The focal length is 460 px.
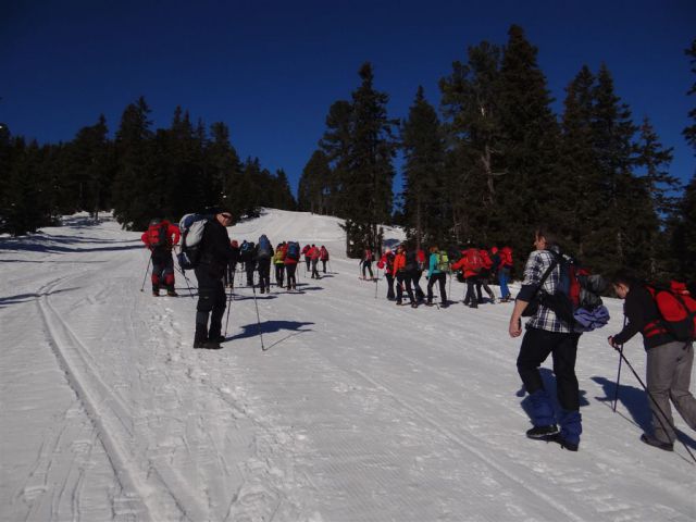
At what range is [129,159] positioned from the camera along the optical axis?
57.6 m

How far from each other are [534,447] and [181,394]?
3.58 metres

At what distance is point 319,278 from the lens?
886 inches

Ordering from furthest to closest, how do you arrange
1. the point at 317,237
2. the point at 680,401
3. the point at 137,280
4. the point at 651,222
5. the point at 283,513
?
the point at 317,237 > the point at 651,222 > the point at 137,280 > the point at 680,401 > the point at 283,513

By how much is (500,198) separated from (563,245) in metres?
20.8

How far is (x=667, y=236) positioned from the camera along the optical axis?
101 feet

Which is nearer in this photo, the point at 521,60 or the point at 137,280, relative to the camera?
the point at 137,280

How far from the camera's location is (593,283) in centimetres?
418

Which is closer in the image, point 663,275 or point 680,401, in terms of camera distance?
point 680,401

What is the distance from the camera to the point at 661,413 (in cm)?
416

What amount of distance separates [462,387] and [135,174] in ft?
190

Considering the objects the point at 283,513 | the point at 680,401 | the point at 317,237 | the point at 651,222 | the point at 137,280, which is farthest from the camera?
the point at 317,237

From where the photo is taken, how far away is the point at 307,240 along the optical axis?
5338 cm

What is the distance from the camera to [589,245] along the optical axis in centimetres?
2719

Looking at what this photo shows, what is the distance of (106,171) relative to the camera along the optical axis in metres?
76.4

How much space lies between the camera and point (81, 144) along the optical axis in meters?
79.2

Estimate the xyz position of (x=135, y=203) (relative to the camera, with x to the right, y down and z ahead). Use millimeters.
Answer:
(-25026, -6720, 53688)

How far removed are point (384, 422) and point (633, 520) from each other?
6.92ft

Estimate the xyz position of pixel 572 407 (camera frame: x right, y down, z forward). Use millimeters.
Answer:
(2033, 1324, 4129)

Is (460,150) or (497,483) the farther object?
(460,150)

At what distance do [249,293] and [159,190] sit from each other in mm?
45135

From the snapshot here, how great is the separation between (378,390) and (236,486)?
8.36ft

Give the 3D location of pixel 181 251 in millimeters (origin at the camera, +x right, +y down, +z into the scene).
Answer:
(-2611, -145, 7133)
